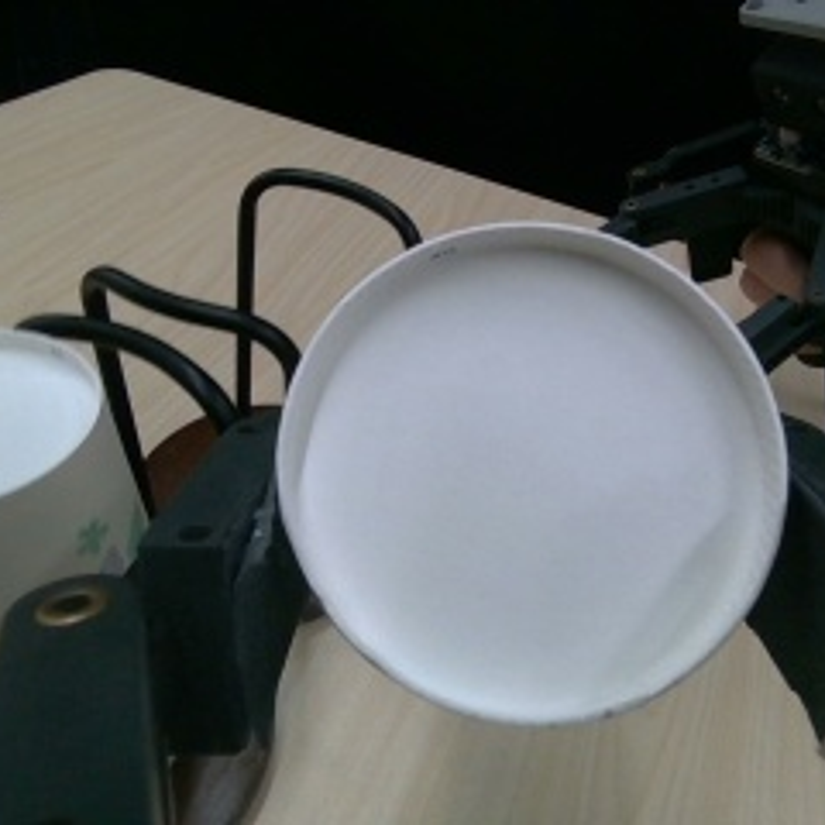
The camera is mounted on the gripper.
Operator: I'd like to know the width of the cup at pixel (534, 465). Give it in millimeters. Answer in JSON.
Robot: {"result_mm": 53}
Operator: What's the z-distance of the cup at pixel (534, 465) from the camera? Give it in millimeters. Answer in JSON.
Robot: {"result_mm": 81}
